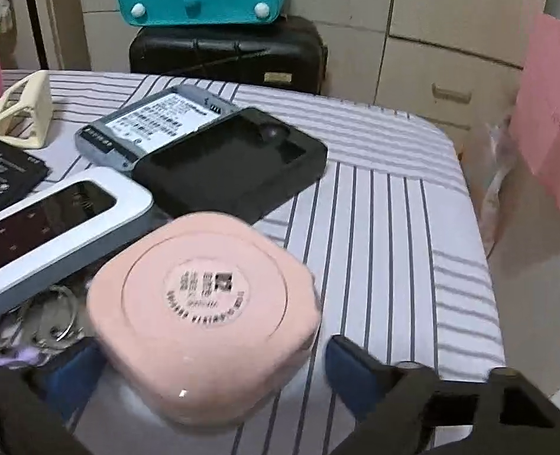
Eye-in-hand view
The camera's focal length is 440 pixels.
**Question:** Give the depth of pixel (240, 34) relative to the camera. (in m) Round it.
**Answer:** 0.75

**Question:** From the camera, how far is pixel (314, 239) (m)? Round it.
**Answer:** 0.21

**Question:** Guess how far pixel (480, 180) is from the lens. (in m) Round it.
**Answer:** 0.96

